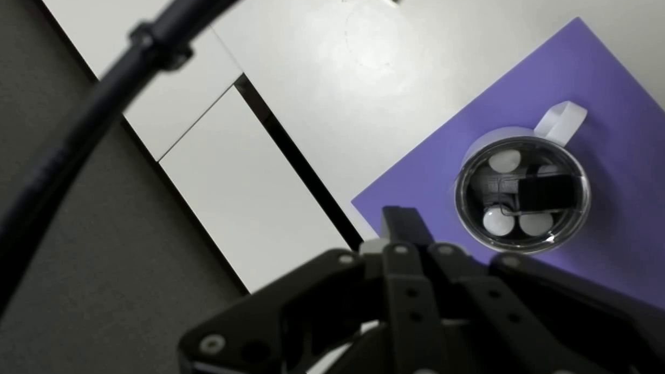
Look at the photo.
[request] Answer this for the image: the spot at pixel (80, 193) closer to the camera than the spot at pixel (467, 255)?
[reply] no
[request] Compute the norm of the vector from the spot at pixel (369, 84) to the spot at pixel (467, 255). Use cm.
[reply] 29
[request] Could you figure out which of the spot at pixel (604, 93) and the spot at pixel (369, 84) is farther away?
[reply] spot at pixel (369, 84)
[request] Out of the spot at pixel (268, 53) and the spot at pixel (546, 63), which one is the farther away?
[reply] spot at pixel (268, 53)
[request] From this vantage point, how far off is the spot at pixel (143, 317) in cm?
[reply] 41
